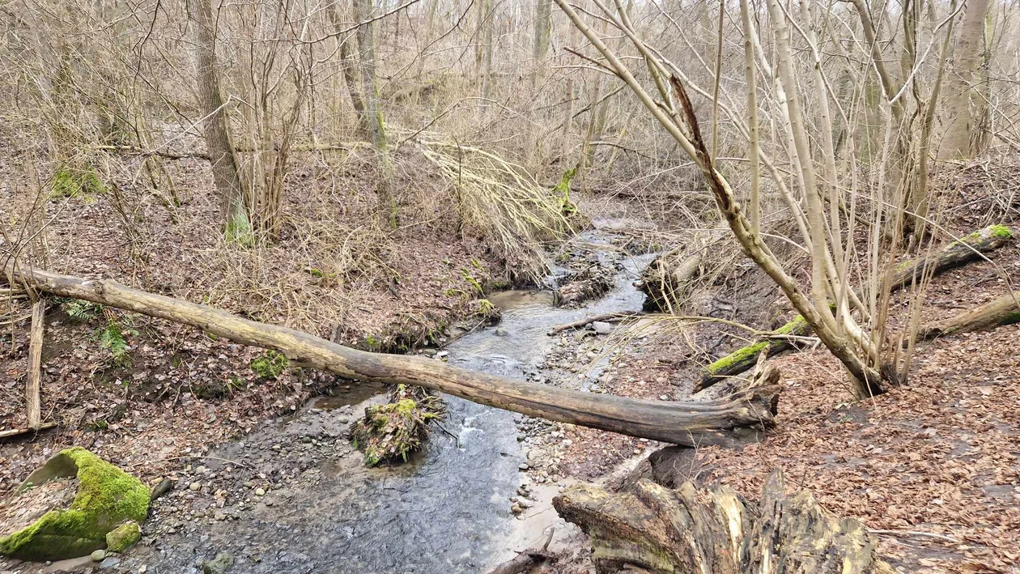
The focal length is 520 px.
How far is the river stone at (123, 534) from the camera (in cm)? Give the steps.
Edges: (106, 549), (140, 526)
True span ~ 30.6 cm
Span in pixels = sqrt((140 - 106)**2 + (549 - 526)**2) = 41 px
Depth = focal length * true span / span in pixels = 520 * 30.6 / 41 = 388.1 cm
